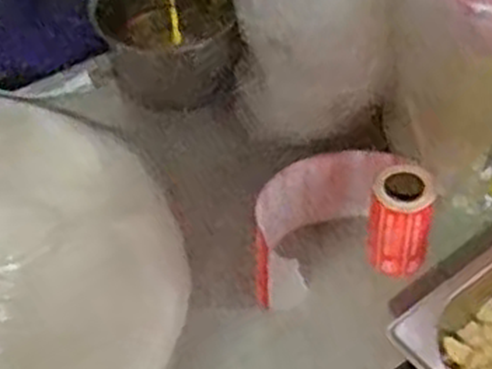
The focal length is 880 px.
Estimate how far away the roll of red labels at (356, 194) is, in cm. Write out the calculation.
Opposite edges: (254, 222), (431, 222)
True size: about 13.9 cm
Size in the image = 431 - 254 = 177 px
Distance from the camera = focal length * true size / size in the image = 880 * 13.9 / 177 = 69.1 cm
